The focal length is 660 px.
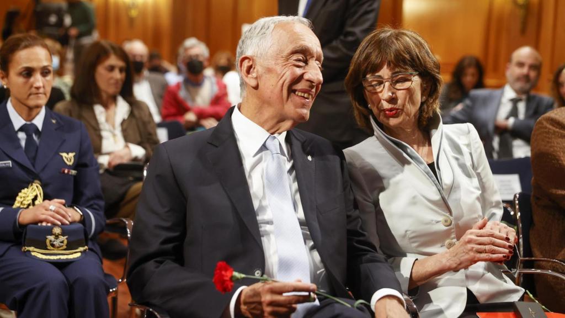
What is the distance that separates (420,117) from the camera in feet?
7.46

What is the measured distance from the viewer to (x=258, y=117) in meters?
2.04

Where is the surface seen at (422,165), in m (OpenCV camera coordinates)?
(0.46, 0.02, 2.17)

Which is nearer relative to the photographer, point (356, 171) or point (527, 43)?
point (356, 171)

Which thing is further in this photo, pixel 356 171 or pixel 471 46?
pixel 471 46

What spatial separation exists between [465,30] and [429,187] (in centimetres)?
653

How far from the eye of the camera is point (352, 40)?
3045mm

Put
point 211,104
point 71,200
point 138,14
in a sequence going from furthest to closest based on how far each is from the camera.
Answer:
point 138,14, point 211,104, point 71,200

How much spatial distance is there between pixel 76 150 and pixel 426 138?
143cm

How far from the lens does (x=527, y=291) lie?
91.5 inches

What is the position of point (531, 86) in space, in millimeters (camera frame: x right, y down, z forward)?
(2005, -581, 5352)

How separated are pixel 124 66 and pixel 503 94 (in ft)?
9.83

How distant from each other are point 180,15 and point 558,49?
19.8 ft

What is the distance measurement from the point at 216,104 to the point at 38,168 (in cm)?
362

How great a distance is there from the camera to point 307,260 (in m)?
1.91

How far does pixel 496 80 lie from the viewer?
806 centimetres

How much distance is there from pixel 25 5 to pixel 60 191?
373 inches

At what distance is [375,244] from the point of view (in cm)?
208

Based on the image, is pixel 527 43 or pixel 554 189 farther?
pixel 527 43

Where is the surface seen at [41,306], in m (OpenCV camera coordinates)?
(-0.84, 0.51, 2.31)

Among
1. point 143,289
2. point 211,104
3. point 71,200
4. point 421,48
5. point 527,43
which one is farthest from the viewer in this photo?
point 527,43

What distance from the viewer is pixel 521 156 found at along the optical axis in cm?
503

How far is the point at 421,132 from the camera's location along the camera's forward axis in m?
2.31
